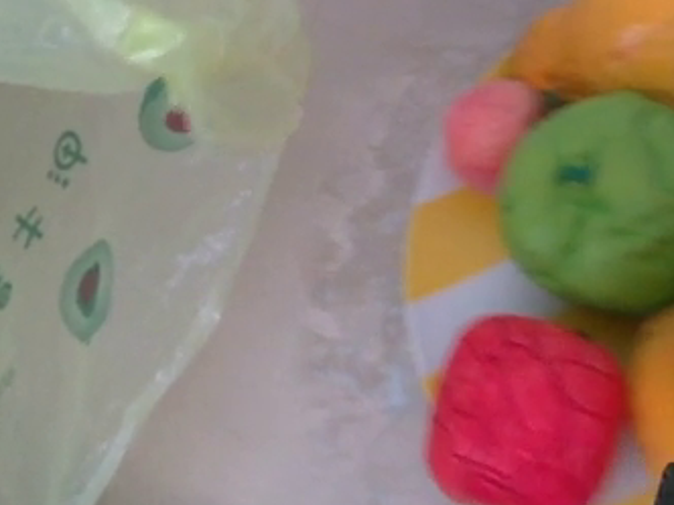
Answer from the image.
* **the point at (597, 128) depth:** 9.7 in
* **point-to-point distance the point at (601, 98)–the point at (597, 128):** 0.5 in
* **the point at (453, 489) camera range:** 9.5 in
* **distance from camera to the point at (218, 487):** 12.5 in
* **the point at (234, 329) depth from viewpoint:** 13.5 in
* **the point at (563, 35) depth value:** 11.3 in
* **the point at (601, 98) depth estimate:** 10.0 in
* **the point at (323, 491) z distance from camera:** 12.0 in
